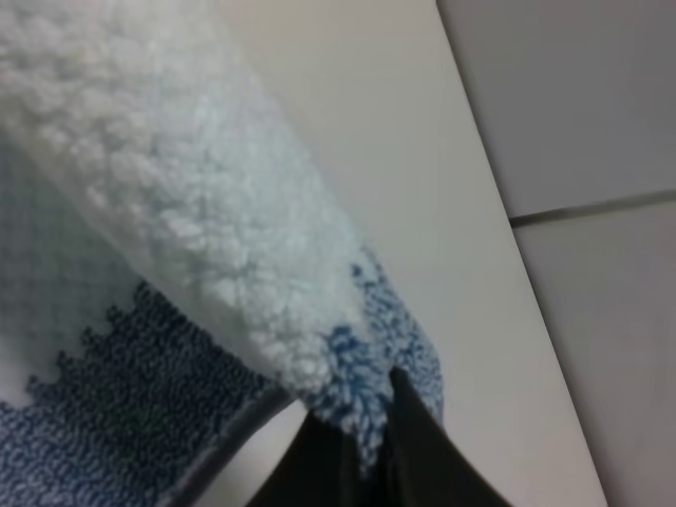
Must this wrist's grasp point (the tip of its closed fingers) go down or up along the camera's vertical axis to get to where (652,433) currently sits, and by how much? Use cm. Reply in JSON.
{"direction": "down", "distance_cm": 6.1}

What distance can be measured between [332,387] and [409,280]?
0.21 metres

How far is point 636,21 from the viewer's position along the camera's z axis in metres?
0.25

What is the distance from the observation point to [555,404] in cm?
36.0

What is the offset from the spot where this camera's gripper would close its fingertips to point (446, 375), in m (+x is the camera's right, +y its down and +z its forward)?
(0.049, 0.029, 0.193)

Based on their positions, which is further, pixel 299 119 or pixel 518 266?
pixel 518 266

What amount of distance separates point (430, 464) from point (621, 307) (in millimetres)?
256

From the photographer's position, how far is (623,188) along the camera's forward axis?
0.28 m

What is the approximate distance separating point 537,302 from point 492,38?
144 millimetres

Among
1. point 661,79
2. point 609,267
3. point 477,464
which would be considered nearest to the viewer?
point 477,464

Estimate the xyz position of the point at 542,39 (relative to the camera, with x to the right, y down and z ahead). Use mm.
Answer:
(88, -94, 283)

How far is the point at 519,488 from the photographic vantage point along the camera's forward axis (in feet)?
1.11

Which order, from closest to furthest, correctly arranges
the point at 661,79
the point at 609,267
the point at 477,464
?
the point at 477,464 → the point at 661,79 → the point at 609,267

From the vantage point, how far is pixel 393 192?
303 mm

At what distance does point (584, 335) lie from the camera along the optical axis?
1.110 ft

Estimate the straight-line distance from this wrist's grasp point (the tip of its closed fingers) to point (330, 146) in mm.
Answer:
181

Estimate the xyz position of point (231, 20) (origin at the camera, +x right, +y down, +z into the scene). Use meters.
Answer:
(-0.043, -0.093, 0.258)

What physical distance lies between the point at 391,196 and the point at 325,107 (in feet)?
0.17

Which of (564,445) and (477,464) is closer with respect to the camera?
(477,464)

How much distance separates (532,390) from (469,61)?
176 millimetres

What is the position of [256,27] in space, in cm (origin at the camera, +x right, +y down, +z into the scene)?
(-3.5, -9.3, 26.5)

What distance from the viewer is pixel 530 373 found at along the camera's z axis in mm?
350

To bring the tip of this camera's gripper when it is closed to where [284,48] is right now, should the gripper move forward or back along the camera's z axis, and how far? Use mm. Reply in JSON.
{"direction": "forward", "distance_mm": 153}

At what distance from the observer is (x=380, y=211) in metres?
0.30

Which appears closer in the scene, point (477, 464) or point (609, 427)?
point (477, 464)

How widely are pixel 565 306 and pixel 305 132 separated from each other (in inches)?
6.63

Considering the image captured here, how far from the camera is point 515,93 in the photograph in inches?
12.11
